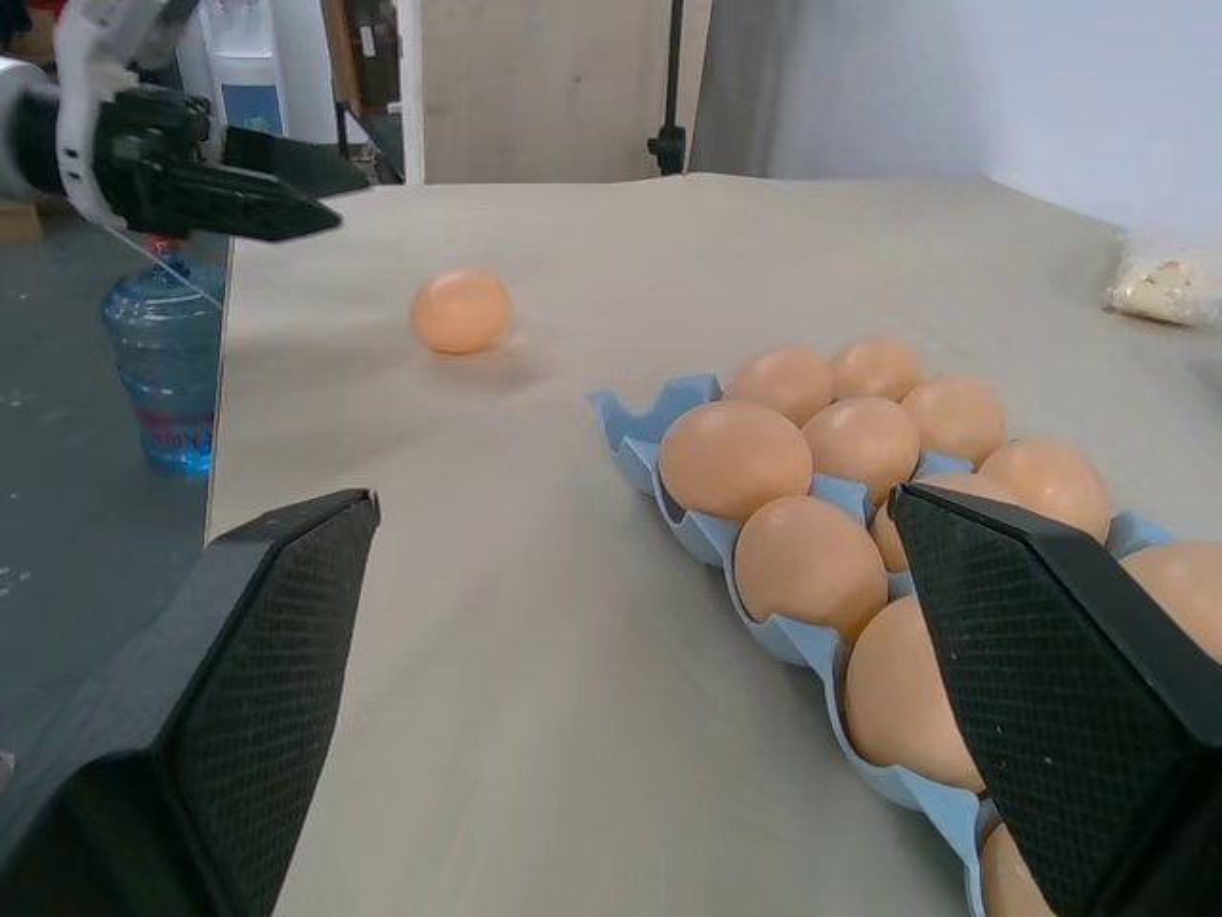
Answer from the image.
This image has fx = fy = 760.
Question: Edge to edge, how wide is the egg, in centimetres?
Answer: Approximately 4.9 centimeters.

Question: what is distance of the egg to the camera
Answer in centimetres.
Answer: Approximately 37.2 centimeters.

